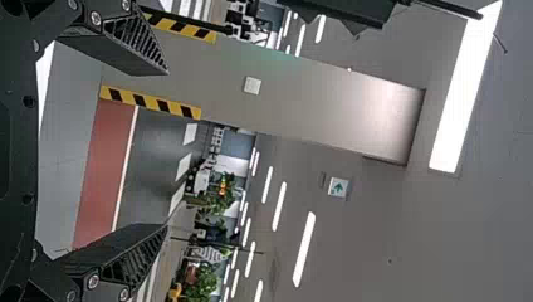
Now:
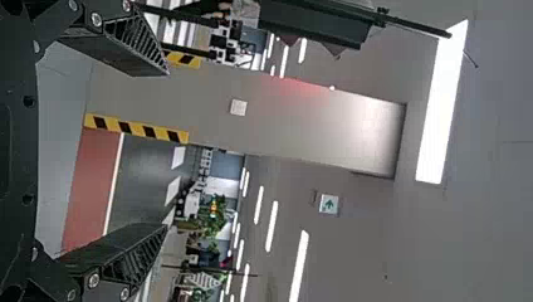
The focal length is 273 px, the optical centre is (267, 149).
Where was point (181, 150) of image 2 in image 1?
[193, 126]
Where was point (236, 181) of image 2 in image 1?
[246, 160]
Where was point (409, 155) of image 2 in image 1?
[424, 142]
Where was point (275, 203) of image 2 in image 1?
[284, 184]
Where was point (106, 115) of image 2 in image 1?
[120, 87]
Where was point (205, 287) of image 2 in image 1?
[212, 260]
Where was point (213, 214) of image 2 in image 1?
[221, 192]
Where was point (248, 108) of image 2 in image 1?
[262, 87]
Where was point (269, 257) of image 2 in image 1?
[275, 236]
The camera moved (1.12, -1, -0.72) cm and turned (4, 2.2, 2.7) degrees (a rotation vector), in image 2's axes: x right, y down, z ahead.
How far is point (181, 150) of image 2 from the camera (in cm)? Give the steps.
In image 1: (193, 126)
Lens distortion: small
Without the rotation = (193, 126) rotated by (-4, -2.2, -2.7) degrees = (181, 149)
Shift in y = 149 - 150 = -1 px, too small to triangulate
Depth ≈ 569.2 cm
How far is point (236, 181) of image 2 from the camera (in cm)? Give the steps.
In image 1: (246, 160)
Lens distortion: small
Without the rotation = (246, 160) rotated by (-4, -2.2, -2.7) degrees = (236, 180)
Shift in y = 180 - 181 = -1 px, too small to triangulate
Depth ≈ 703.7 cm
